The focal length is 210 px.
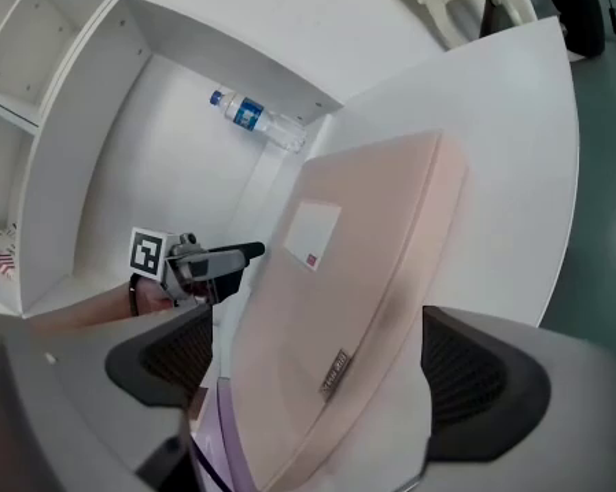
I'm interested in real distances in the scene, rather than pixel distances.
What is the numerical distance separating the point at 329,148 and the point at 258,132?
0.591ft

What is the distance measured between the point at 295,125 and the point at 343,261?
404 mm

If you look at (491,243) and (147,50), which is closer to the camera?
(491,243)

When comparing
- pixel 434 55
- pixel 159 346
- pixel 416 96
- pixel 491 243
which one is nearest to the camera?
pixel 159 346

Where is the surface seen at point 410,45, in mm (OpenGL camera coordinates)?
(431, 806, -553)

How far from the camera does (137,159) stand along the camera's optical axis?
0.447 metres

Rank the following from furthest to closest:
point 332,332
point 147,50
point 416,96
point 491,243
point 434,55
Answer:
point 434,55, point 147,50, point 416,96, point 332,332, point 491,243

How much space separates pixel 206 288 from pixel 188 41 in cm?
49.9

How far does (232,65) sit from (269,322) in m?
0.497

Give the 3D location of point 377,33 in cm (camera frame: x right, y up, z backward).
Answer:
(26.2, 77.3, -49.7)

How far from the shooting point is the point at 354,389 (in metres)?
0.119

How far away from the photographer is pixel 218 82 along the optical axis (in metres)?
0.442

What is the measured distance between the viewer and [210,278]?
0.289 m

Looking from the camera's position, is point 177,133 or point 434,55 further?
point 434,55

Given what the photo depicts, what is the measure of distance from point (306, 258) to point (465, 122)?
18.4cm

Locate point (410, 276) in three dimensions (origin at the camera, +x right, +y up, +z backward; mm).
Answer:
(58, -19, -112)

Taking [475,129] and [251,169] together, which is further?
[251,169]

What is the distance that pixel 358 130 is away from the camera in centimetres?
27.2

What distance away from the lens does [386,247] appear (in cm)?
11.8

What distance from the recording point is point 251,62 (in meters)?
0.302

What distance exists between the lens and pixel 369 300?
11.8 cm

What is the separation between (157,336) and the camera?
0.053 m

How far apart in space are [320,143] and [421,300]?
0.356 meters
